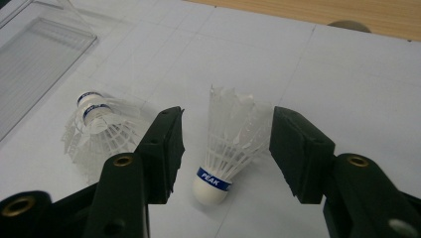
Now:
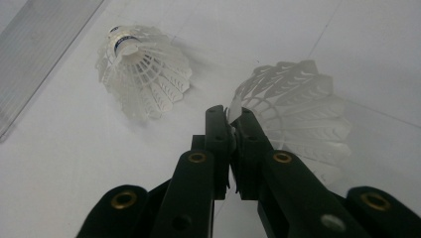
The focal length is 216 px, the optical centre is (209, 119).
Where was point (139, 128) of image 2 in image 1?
hidden
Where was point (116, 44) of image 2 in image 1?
[85, 112]
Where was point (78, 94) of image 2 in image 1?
[39, 158]
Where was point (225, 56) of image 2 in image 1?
[193, 123]
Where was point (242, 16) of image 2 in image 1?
[208, 86]
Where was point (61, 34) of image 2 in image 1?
[25, 92]
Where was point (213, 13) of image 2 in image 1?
[182, 81]
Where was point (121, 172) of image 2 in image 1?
out of view
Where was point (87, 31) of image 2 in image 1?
[55, 90]
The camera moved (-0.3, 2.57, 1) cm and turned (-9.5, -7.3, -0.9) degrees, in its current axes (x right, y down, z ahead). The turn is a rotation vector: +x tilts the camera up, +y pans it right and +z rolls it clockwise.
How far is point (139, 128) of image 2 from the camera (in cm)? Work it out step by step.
In image 1: hidden, so can't triangulate
Estimated depth ≈ 18.6 cm
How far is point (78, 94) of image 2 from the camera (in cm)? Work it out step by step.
In image 1: (39, 158)
Lens distortion: small
Corrected for the turn = (39, 158) rotated by (9.5, 7.3, 0.9) degrees = (81, 118)
Shift in y = 118 - 94 = 24 px
Pixels from centre = 118 - 119 = -1 px
Depth = (focal length * move down - pixels from centre * move ahead) / shift = (216 * 2.57 - (-1) * 1) / 24 = (555.12 - (-1)) / 24 = 556.12 / 24 = 23.2 cm
